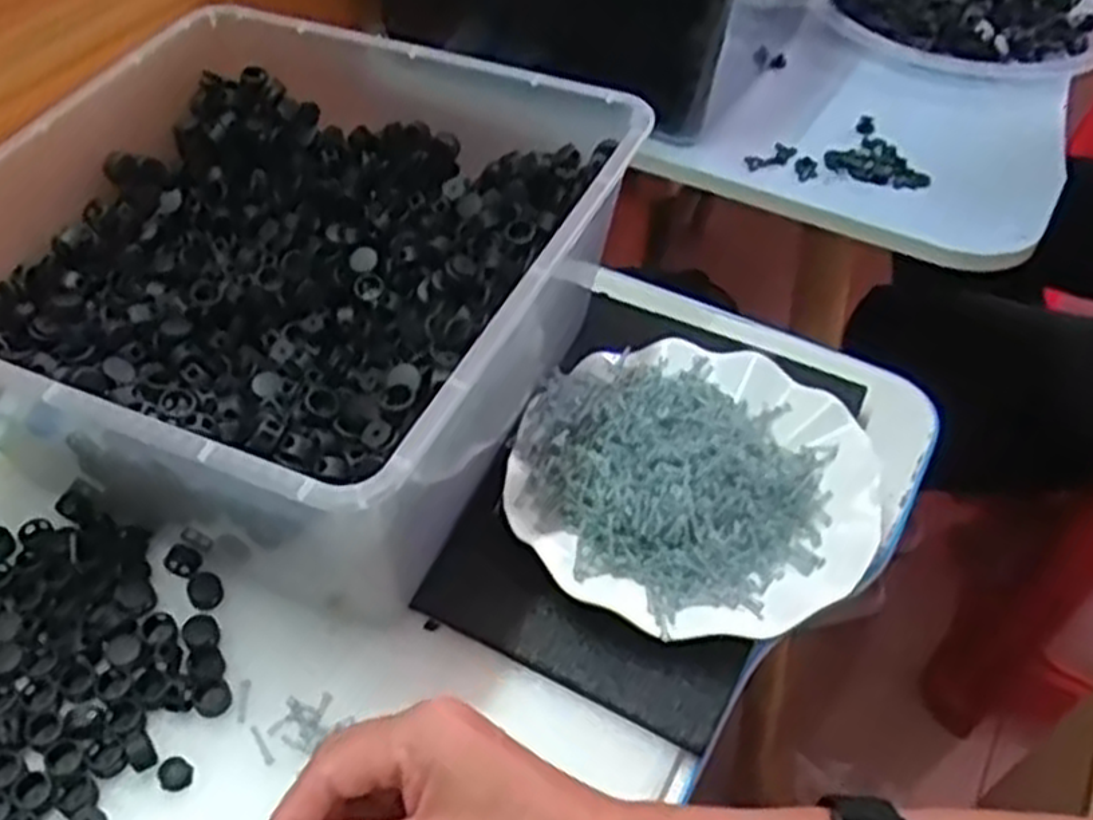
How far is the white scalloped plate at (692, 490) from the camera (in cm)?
51.1
